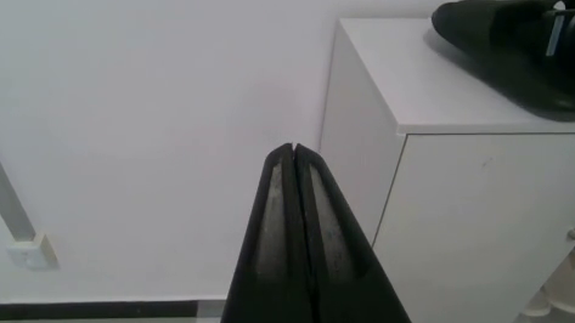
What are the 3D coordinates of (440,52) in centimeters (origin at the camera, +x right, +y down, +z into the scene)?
(16.4, -11.7, 44.0)

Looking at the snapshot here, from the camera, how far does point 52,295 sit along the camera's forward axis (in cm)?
83.8

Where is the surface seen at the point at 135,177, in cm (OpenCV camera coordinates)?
(-26.4, 2.8, 66.5)

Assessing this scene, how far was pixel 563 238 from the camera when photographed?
17.69 inches

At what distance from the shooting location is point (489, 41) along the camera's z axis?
0.369m

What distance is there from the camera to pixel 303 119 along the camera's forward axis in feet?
2.070

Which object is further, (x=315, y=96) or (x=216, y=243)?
(x=216, y=243)

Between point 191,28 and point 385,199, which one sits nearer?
point 385,199

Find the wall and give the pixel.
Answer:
(117,134)

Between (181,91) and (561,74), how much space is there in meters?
0.455

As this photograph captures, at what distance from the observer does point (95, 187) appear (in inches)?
26.31

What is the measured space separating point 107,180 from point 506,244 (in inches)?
23.43

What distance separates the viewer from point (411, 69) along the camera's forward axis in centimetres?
40.2

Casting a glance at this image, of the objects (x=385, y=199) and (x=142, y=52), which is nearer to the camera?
(x=385, y=199)

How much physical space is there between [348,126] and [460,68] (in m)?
0.135

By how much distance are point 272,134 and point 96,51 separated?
0.934ft

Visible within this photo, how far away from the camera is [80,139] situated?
0.607 m

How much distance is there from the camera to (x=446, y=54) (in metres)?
0.441
